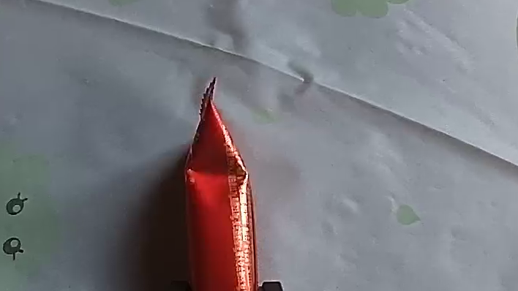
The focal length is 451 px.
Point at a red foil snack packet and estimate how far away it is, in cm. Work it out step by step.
Pixel: (221, 206)
Endpoints: (187, 228), (255, 224)
Span in pixels = sqrt((255 - 187)^2 + (228 - 224)^2) = 68 px
Physical span: about 1.7 cm
Depth = focal length * physical span / span in pixels = 451 * 1.7 / 68 = 11.3 cm
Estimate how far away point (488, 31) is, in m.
0.169
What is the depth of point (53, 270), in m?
0.137
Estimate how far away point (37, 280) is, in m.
0.135
